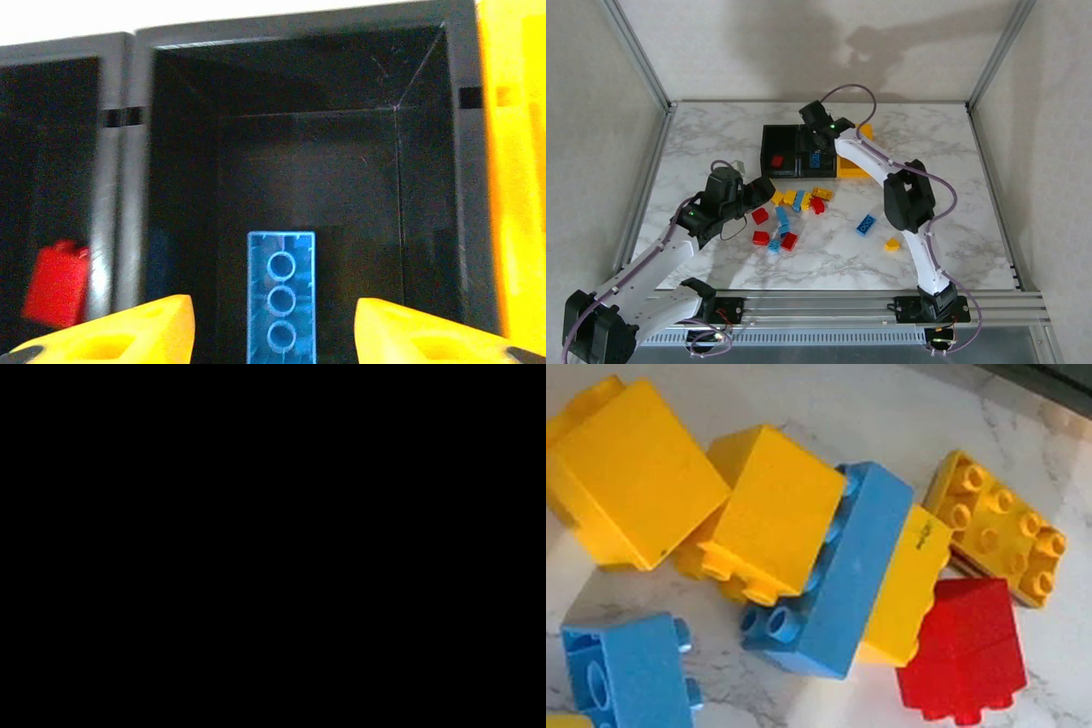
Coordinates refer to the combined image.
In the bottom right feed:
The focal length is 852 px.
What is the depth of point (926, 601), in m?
0.266
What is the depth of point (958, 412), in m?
0.326
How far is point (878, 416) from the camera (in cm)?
30.2
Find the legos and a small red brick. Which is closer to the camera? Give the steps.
Legos: at (772, 516), depth ≈ 23.4 cm
Small red brick: at (961, 650), depth ≈ 27.2 cm
Comparison: 23.4 < 27.2
Answer: legos
